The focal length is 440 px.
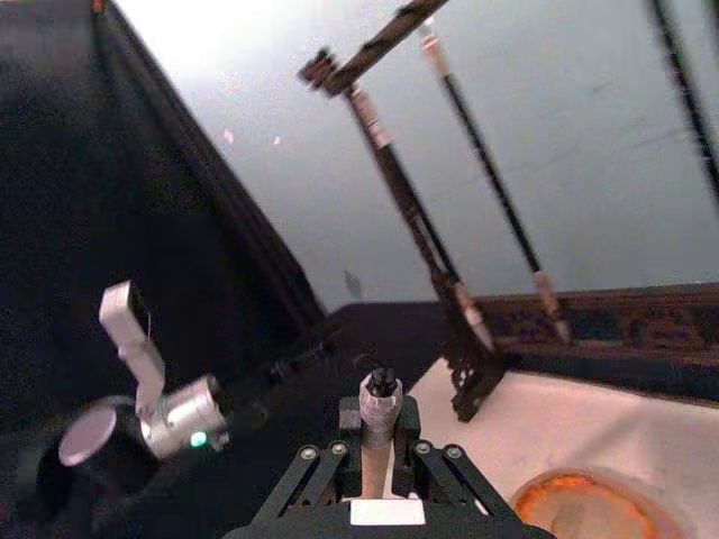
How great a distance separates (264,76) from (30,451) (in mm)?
620

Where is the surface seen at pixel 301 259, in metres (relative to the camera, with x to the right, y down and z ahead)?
(-0.133, -0.024, 1.071)

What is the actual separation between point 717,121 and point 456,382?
0.306 m

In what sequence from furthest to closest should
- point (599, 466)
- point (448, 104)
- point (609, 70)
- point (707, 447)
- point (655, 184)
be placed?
point (448, 104) → point (655, 184) → point (609, 70) → point (599, 466) → point (707, 447)

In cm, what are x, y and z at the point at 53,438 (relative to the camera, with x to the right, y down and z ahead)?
(-31.0, 17.2, 44.7)

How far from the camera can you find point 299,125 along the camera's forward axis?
0.756 metres

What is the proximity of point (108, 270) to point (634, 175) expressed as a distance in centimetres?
92.7

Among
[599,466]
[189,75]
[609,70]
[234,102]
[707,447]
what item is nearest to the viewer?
[707,447]

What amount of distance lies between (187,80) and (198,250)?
0.376 m

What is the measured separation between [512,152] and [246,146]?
2.039 ft

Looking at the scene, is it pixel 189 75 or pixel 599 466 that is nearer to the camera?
pixel 599 466

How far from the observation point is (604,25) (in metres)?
0.358

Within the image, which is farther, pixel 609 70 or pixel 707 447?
pixel 609 70

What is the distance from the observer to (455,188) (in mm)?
580

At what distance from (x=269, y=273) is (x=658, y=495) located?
35.58 inches

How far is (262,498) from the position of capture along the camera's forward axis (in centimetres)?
50.8

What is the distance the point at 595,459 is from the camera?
0.324m

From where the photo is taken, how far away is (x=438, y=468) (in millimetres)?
127

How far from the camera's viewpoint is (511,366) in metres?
0.474

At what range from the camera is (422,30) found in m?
0.294

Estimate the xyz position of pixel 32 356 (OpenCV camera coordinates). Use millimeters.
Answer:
(-614, 164, 828)

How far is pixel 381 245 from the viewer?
0.787m

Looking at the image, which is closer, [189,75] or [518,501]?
[518,501]
